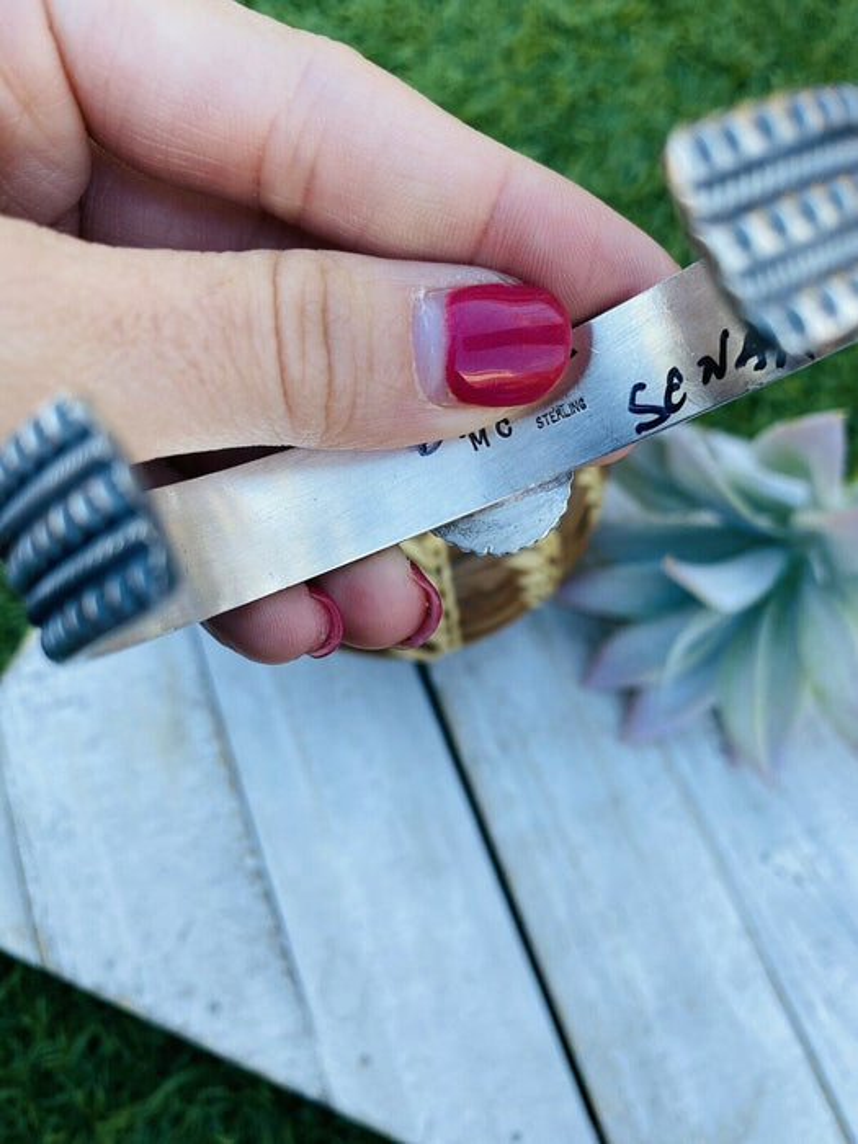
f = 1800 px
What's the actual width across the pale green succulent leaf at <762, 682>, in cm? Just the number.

1.8

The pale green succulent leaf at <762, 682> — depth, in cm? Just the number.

36.5

